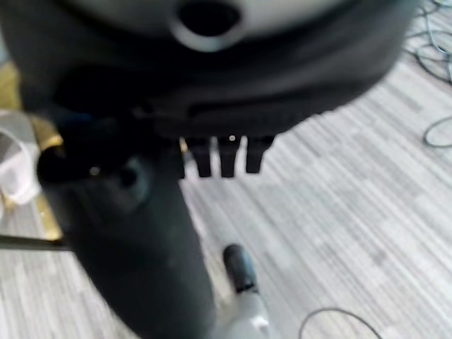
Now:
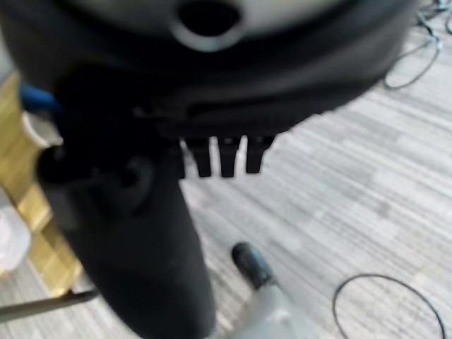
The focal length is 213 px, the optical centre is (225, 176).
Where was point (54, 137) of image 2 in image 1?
hidden
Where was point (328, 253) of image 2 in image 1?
[314, 281]
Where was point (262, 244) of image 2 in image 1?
[255, 252]
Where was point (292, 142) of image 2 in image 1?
[314, 165]
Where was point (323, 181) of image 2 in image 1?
[331, 212]
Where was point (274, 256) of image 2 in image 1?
[263, 266]
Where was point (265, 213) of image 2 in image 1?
[266, 224]
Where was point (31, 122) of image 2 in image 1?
hidden
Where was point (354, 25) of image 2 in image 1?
on the gripper
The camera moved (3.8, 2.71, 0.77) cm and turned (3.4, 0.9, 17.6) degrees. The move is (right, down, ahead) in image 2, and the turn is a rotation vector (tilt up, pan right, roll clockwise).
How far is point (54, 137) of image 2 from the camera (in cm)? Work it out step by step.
In image 1: hidden, so can't triangulate
Estimated depth ≈ 39.8 cm
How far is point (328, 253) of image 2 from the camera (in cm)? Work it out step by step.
In image 1: (314, 281)
Lens distortion: small
With the camera's turn undone = (314, 281) rotated by (-3.4, -0.9, -17.6) degrees = (342, 264)
Disparity in x = 342 - 328 = 14 px
Pixels from centre = 342 - 225 = 117 px
Depth = (focal length · move right - pixels from centre · move ahead) / disparity = (213 · 3.8 - 117 · 0.77) / 14 = (809.4 - 90.09) / 14 = 719.31 / 14 = 51.4 cm
